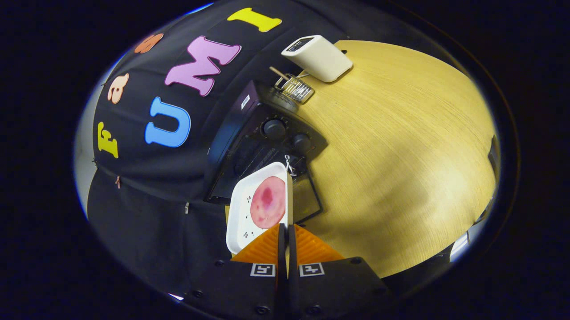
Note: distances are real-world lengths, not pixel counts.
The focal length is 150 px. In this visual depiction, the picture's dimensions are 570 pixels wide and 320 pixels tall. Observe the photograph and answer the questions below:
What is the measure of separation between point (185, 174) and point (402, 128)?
3.788 feet

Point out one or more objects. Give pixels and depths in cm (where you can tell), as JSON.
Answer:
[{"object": "white square plastic plate", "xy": [242, 209], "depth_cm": 24.4}, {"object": "pale wooden counter", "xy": [401, 146], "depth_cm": 20.0}, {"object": "small wire rack", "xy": [296, 88]}, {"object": "cream rounded box", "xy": [318, 58], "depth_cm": 26.7}]

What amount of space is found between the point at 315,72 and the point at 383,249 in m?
0.520

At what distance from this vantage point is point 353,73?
12.24 inches

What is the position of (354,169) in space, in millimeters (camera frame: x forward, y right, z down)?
(269, 129, 7)

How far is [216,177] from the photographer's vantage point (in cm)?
29.8

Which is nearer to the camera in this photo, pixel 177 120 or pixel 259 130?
pixel 259 130

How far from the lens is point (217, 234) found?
2.360 feet

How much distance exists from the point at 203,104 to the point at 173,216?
0.776 metres

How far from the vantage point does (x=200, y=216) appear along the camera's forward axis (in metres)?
0.744

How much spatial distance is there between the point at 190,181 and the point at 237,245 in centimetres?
90.6

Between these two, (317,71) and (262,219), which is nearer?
(262,219)

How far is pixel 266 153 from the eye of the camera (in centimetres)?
28.7

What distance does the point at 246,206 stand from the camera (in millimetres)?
238

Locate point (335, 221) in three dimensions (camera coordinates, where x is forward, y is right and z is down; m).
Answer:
(0.267, 0.096, 0.131)

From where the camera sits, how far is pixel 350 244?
0.227m

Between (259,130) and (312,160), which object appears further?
(312,160)

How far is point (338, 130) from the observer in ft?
1.050
